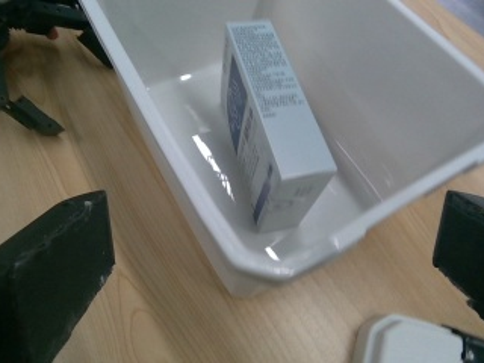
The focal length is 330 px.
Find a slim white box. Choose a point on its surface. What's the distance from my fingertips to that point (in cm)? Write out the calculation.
Where the fingertips would meet: at (268, 200), depth ≈ 11.2 cm
Slim white box: at (285, 158), depth ≈ 19.2 cm
Ahead = object depth - fingertip depth = 19.2 - 11.2 = 8.0 cm
Right of the fingertips ≈ 1.6 cm
Down from the fingertips ≈ -2.0 cm
Straight-line distance = sqrt(ahead^2 + right^2 + down^2) = sqrt(8.0^2 + 1.6^2 + (-2.0)^2) = 8.4 cm
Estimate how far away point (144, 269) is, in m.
0.242
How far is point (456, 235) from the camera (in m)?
0.078
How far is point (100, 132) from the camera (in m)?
0.295
